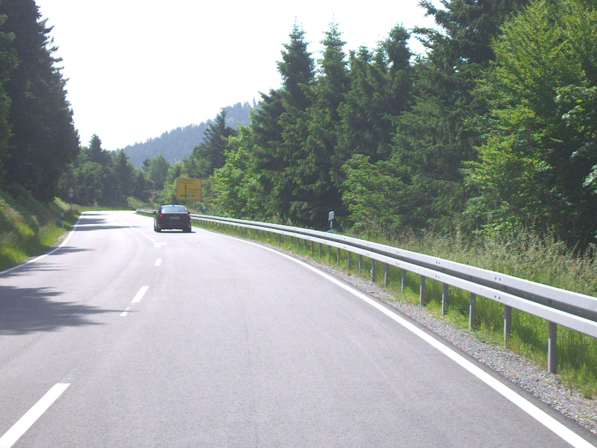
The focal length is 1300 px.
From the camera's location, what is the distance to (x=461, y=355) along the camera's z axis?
515 inches

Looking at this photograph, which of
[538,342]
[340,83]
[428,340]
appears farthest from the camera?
[340,83]

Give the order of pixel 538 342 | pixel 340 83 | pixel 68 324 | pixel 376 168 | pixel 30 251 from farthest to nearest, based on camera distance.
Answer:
pixel 340 83
pixel 376 168
pixel 30 251
pixel 68 324
pixel 538 342

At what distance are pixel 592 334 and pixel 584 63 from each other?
2094 cm

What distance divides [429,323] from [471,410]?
23.3 feet

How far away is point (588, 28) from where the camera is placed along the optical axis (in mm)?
32099

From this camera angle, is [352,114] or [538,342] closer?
[538,342]

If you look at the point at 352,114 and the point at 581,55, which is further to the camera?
the point at 352,114

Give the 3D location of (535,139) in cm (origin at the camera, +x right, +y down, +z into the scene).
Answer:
(607, -217, 3335)

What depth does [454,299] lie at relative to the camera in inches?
718

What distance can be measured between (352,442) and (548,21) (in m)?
24.8

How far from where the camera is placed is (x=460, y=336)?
1511cm

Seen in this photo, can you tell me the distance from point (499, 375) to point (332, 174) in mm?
63683

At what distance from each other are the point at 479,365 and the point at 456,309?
5498 mm

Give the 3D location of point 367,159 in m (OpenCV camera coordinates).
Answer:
(3.51, -3.25, 66.24)

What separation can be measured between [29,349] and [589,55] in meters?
21.1

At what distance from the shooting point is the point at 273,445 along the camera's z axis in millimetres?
8152

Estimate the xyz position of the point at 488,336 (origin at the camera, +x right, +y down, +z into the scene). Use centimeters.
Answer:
(217, 128, 1487)

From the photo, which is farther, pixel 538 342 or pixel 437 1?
pixel 437 1

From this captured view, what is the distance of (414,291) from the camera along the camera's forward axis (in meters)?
21.6

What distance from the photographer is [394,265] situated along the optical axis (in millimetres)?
24412

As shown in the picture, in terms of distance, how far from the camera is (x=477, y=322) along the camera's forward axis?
16.5 metres

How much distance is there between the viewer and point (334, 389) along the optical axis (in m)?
10.7
